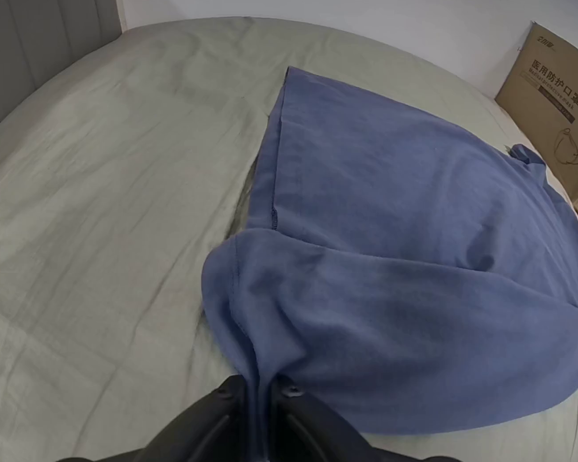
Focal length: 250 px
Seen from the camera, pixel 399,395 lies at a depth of 106mm.
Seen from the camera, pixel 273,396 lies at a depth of 77mm.
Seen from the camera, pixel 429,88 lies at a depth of 449mm.
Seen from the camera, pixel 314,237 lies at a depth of 156mm.
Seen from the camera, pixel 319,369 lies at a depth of 108mm.
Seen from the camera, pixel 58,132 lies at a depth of 201mm.
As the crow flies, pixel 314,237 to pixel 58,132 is 316mm.
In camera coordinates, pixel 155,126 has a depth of 208mm.
